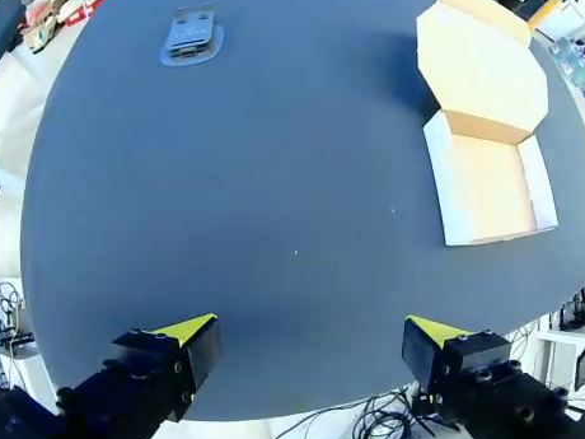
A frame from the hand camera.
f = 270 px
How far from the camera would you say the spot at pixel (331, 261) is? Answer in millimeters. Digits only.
241
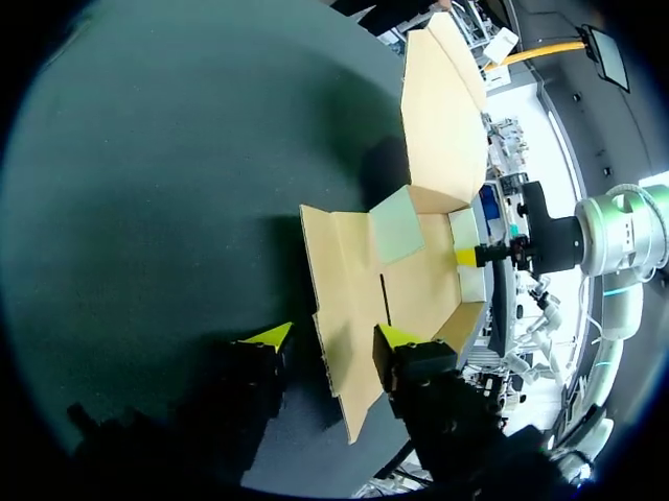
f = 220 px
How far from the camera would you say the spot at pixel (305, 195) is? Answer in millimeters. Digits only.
126
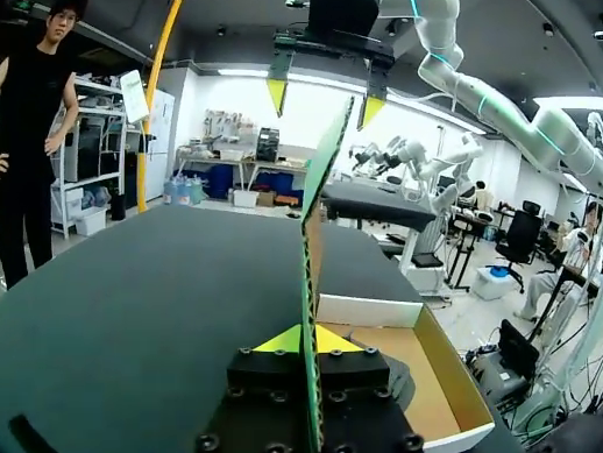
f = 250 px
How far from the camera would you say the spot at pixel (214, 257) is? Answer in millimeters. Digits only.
419
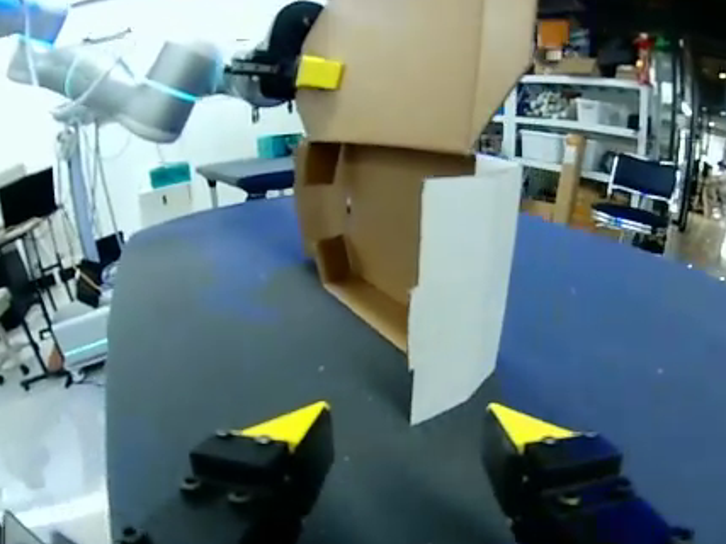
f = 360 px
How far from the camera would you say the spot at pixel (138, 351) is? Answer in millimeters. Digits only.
258
